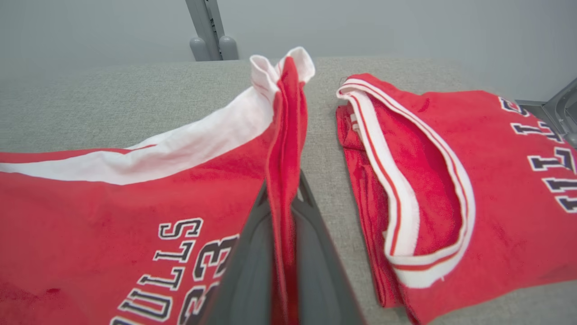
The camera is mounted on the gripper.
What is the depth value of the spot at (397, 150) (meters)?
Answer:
From where the picture was taken, the spot at (397, 150) is about 0.172 meters away.
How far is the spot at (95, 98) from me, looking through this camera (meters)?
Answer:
The z-distance from the camera to the spot at (95, 98) is 0.235 meters.
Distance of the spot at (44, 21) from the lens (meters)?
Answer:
The range from the camera to the spot at (44, 21) is 0.458 meters.
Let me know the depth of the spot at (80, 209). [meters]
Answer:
Along the camera's viewing axis, the spot at (80, 209) is 0.129 meters out.
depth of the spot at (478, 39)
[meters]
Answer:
The spot at (478, 39) lies at roughly 0.504 meters from the camera.
